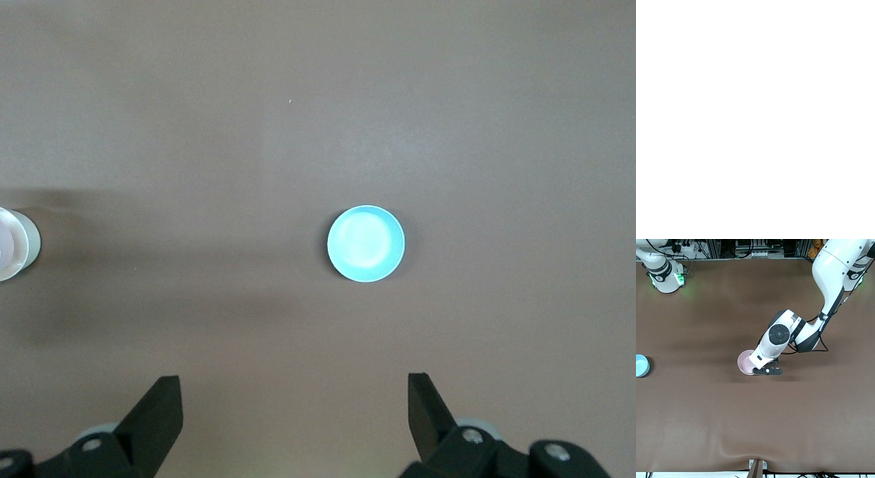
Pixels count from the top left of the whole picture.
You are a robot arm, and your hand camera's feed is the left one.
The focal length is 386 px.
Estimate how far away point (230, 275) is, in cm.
64.8
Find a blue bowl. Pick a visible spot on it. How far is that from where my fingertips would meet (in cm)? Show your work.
Where the fingertips would meet: pixel (295, 380), depth ≈ 16.4 cm
Blue bowl: pixel (366, 244), depth ≈ 63.5 cm
Ahead = object depth - fingertip depth = 63.5 - 16.4 = 47.1 cm
Right of the fingertips ≈ 8.8 cm
Down from the fingertips ≈ -5.3 cm
Total distance = √(ahead² + right² + down²) = √(47.1² + 8.8² + (-5.3)²) = 48.2 cm
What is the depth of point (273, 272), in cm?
64.8
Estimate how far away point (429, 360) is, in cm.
67.2
